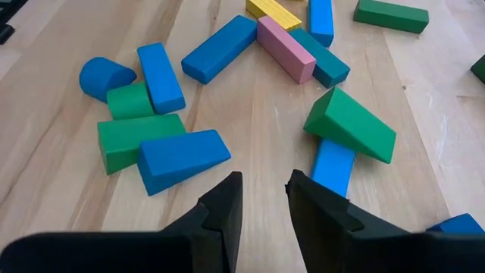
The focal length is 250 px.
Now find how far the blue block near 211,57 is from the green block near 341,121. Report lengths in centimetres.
12.9cm.

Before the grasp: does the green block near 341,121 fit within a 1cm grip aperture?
No.

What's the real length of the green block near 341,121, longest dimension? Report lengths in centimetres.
6.4cm.

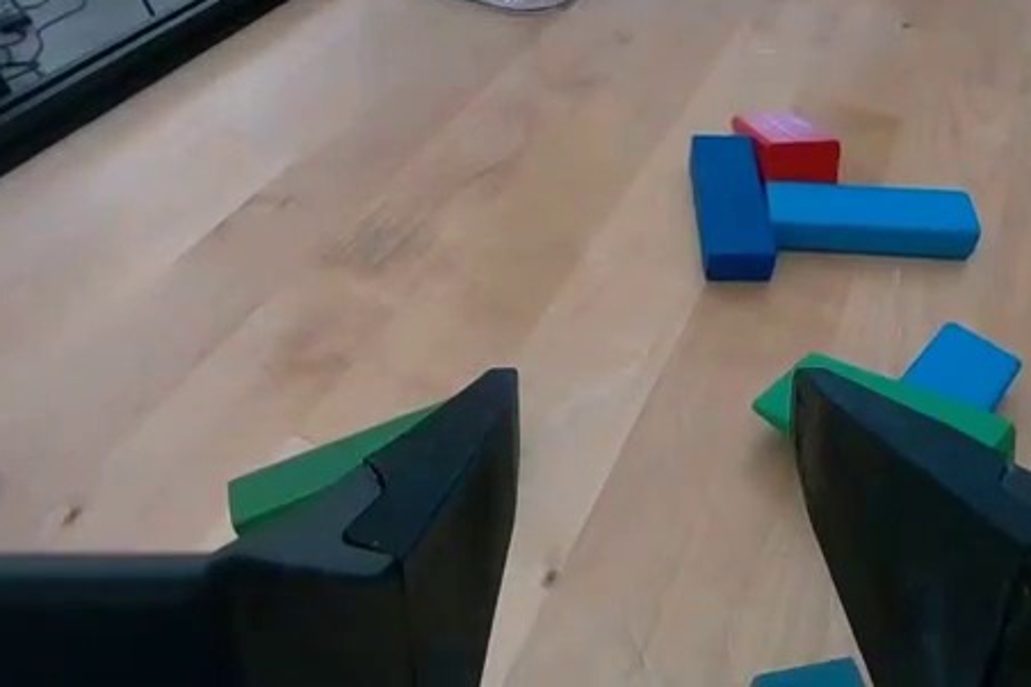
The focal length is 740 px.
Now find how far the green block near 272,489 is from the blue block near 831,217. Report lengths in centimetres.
20.5cm.

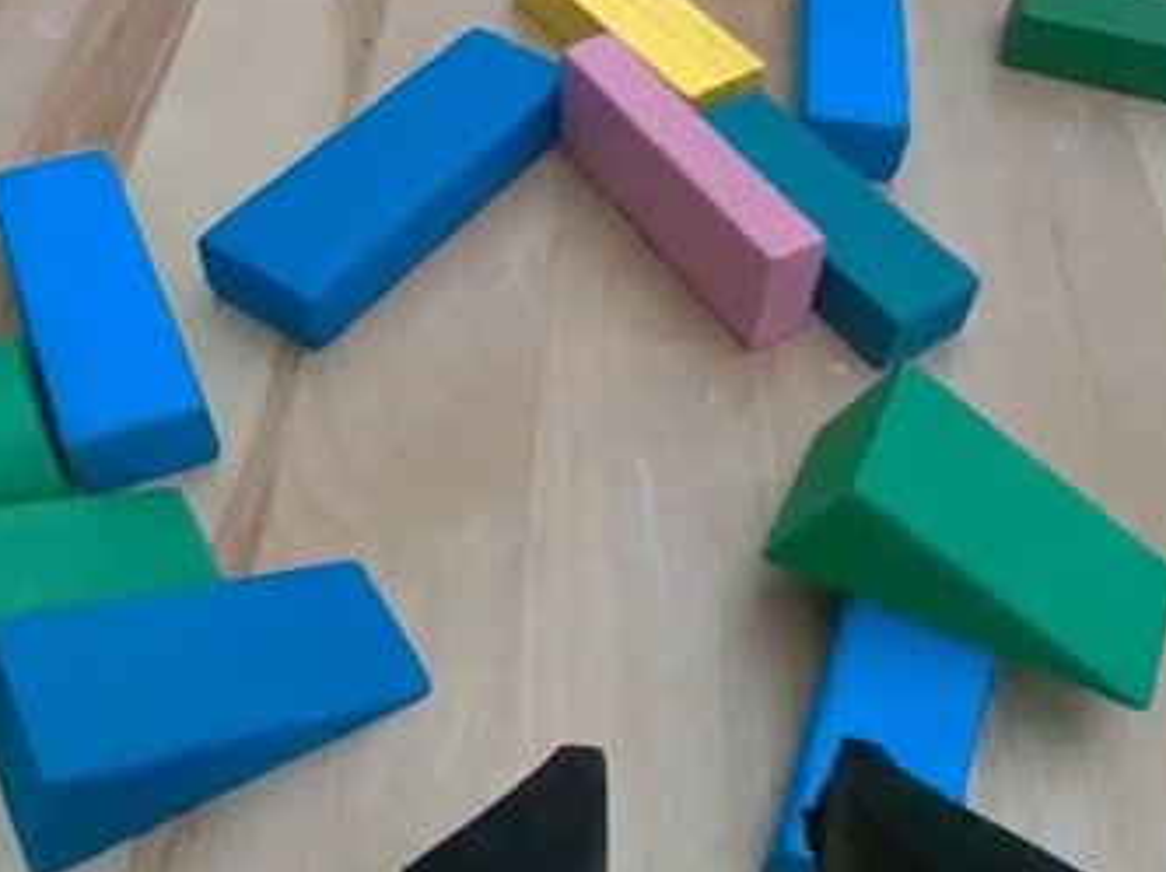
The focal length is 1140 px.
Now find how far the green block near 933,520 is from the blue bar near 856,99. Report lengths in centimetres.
13.3cm.

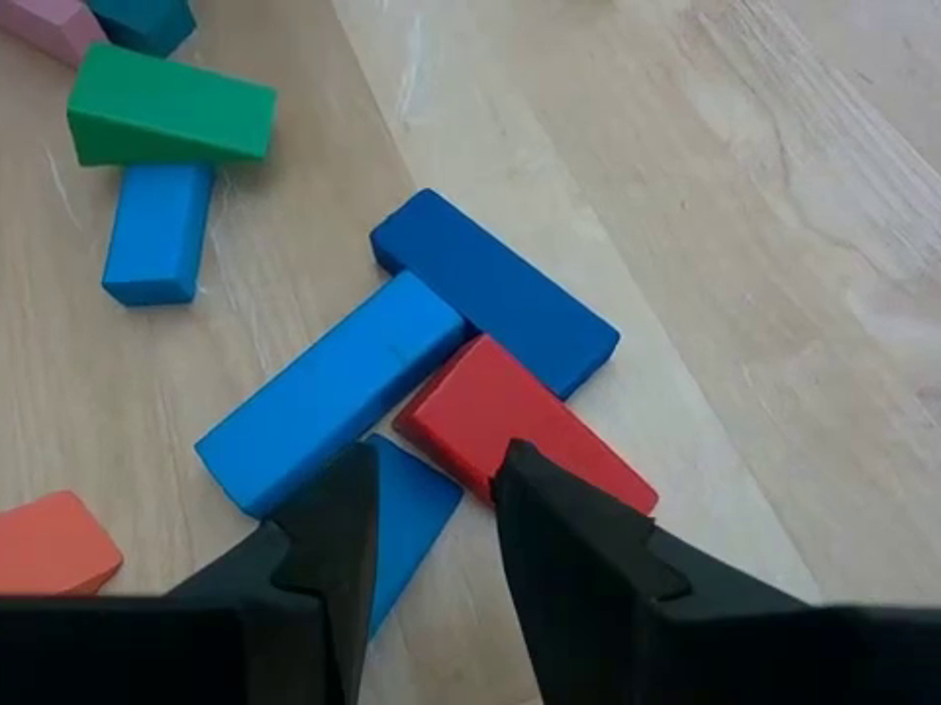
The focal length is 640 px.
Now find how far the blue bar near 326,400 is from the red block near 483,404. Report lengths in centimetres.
4.1cm.

